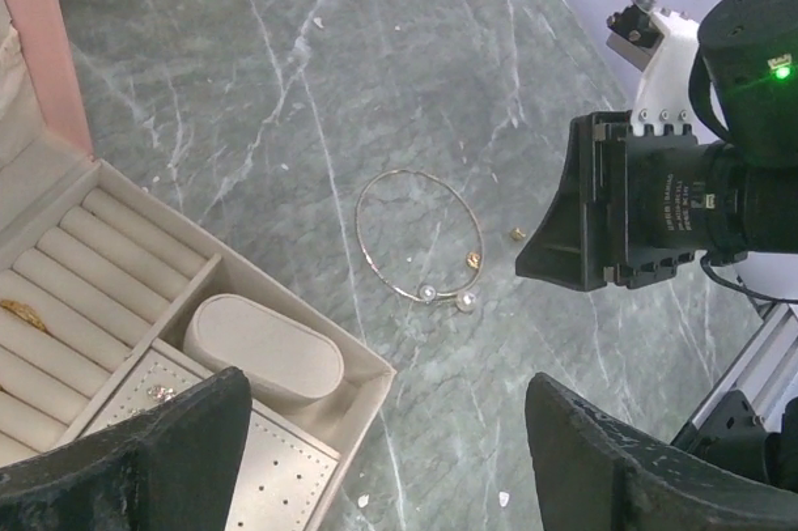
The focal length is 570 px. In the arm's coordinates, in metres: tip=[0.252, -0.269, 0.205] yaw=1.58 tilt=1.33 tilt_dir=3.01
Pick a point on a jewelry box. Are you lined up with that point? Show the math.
Jewelry box: at (54, 301)
Going straight down, the gripper lands at: (261, 451)
Gap right in the picture ≈ -0.091 m
Gap up in the picture ≈ 0.054 m
Picture right, in the arm's axes = (cos(yaw), sin(yaw)) = (cos(1.58), sin(1.58)) = (-0.009, 1.000)
Picture up, in the arm's axes = (-sin(yaw), cos(yaw)) = (-1.000, -0.009)
Move = gap right * picture right + gap up * picture up = -0.091 * (-0.009, 1.000) + 0.054 * (-1.000, -0.009) = (-0.053, -0.091) m
New position = tip + move = (0.252, -0.269) + (-0.053, -0.091) = (0.199, -0.360) m
Length of the move = sqrt((-0.053)^2 + (-0.091)^2) = 0.105 m
Lined up (within 0.02 m)? 0.105 >= 0.02, so no
